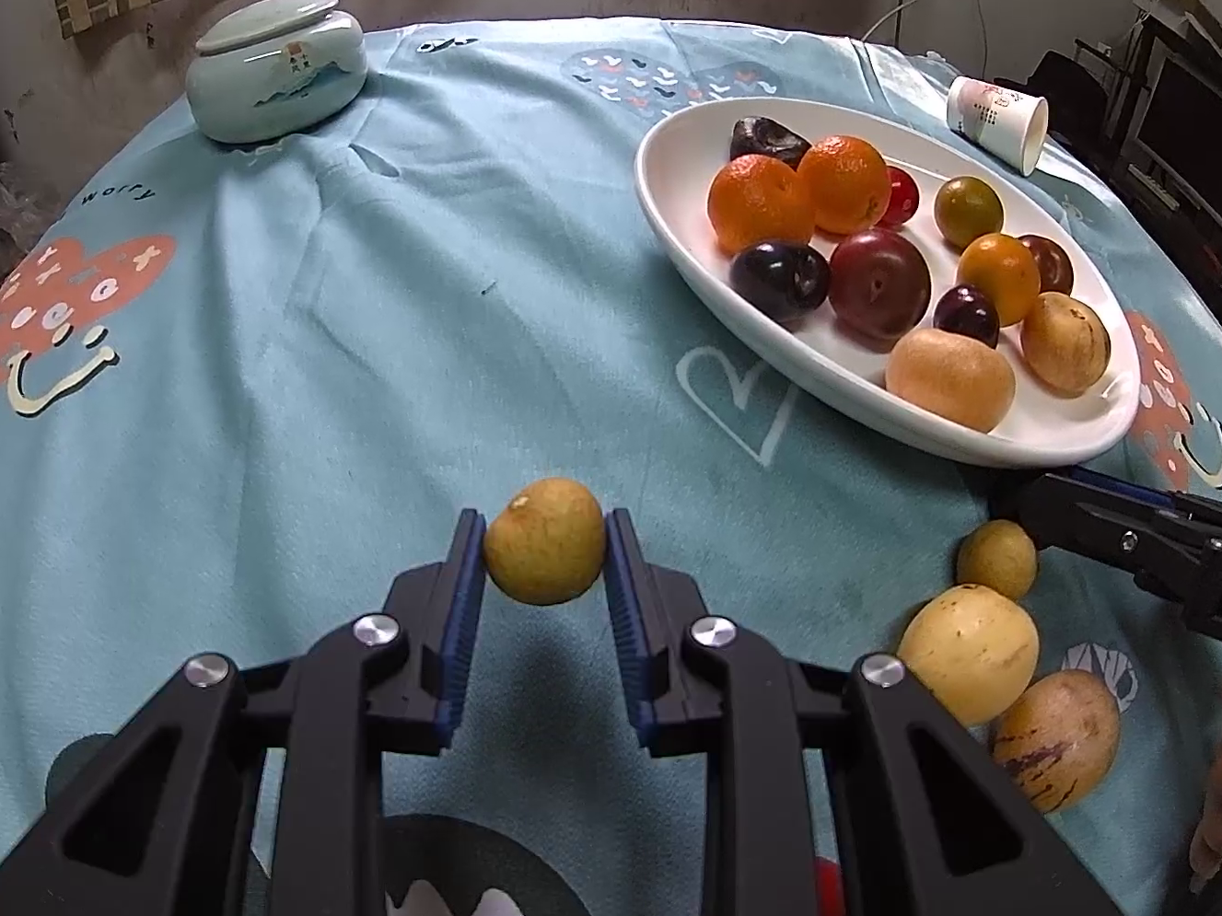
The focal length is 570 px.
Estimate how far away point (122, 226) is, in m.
0.263
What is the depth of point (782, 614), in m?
0.129
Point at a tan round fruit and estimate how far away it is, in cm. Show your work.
Pixel: (543, 545)
Endpoints: (544, 479), (544, 605)
Size in pixels = 605 − 479 = 126 px
Physical size ≈ 2.6 cm
Depth = focal length × physical size / size in pixels = 570 × 2.6 / 126 = 11.8 cm
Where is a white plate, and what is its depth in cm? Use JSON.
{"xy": [671, 158], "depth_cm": 24.0}
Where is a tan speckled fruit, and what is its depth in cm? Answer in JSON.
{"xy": [973, 645], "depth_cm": 9.0}
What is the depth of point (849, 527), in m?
0.143
